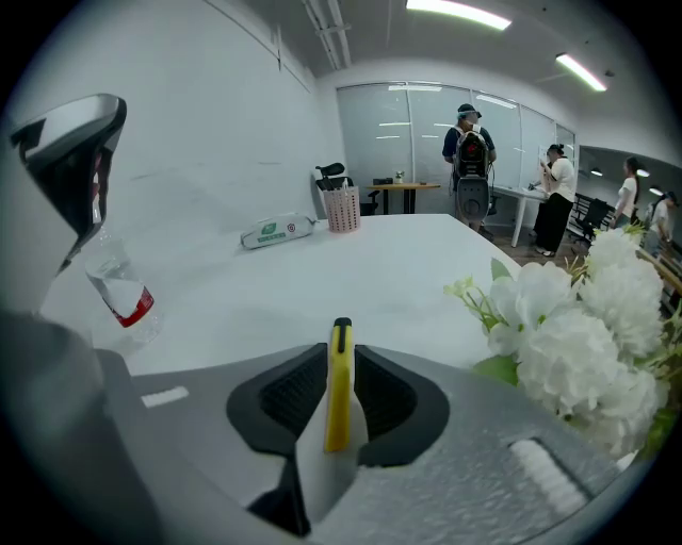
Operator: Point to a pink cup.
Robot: x=342, y=210
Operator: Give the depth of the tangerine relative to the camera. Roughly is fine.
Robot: No tangerine in view, so I can't say.
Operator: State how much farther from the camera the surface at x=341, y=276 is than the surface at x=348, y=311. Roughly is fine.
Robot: Relative to the camera, the surface at x=341, y=276 is deeper than the surface at x=348, y=311 by 57 millimeters.
